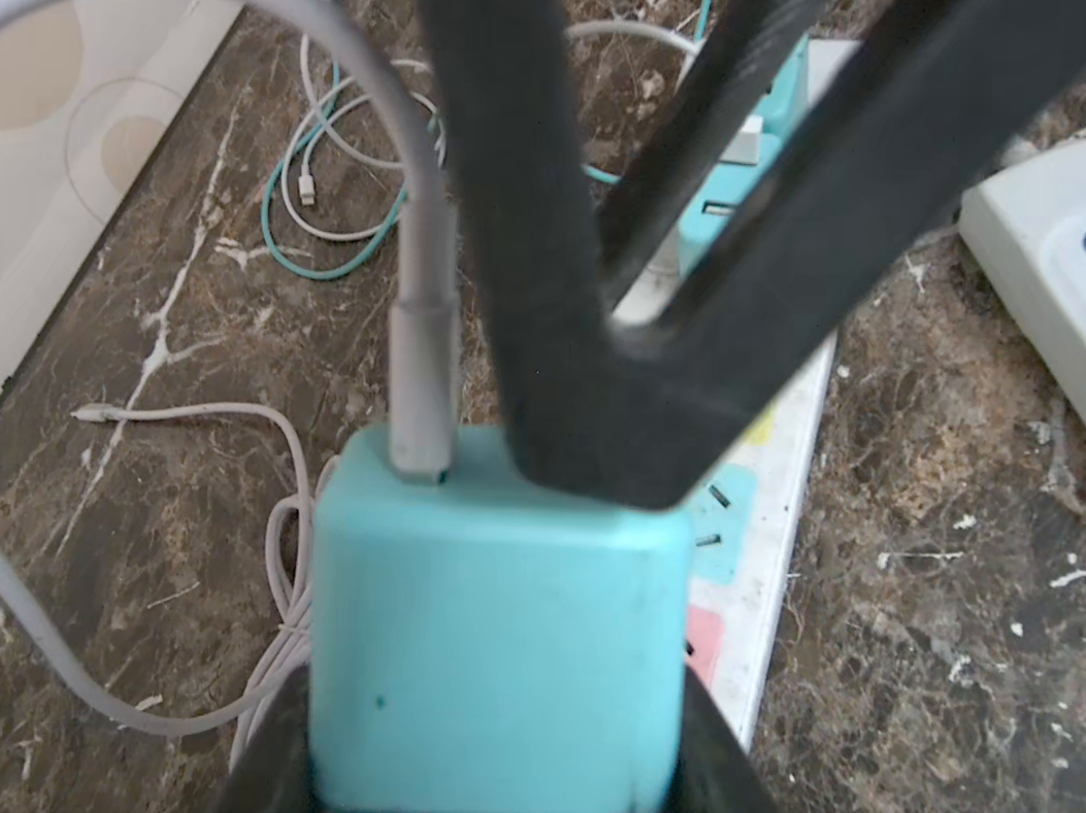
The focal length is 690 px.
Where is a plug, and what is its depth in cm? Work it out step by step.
Location: (498, 618)
Edges: (310, 659), (685, 669)
Size in the image = √((685 - 310)² + (669 - 659)²) = 375 px
Physical size ≈ 3.9 cm
Depth = focal length · physical size / size in the image = 690 · 3.9 / 375 = 7.2 cm
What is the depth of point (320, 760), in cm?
7.4
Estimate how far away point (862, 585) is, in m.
0.22
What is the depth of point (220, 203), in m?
0.41
